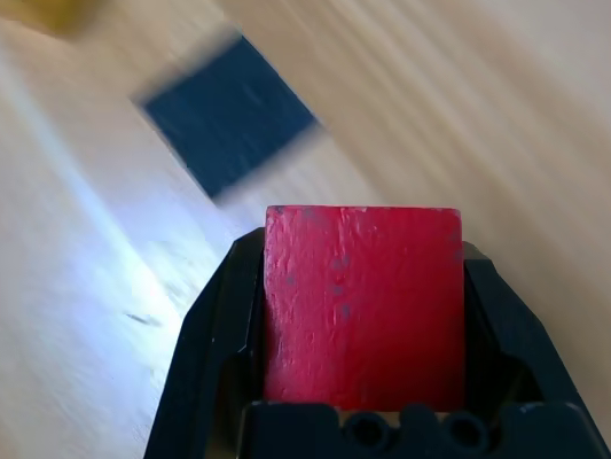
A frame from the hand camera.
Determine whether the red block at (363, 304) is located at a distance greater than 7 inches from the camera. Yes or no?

No.

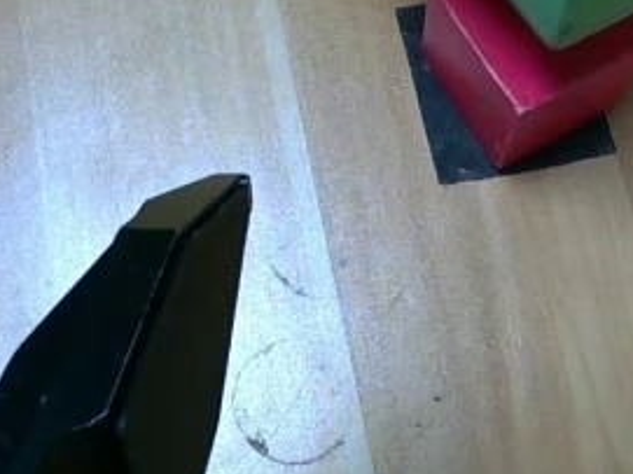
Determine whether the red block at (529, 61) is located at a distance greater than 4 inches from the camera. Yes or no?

Yes.

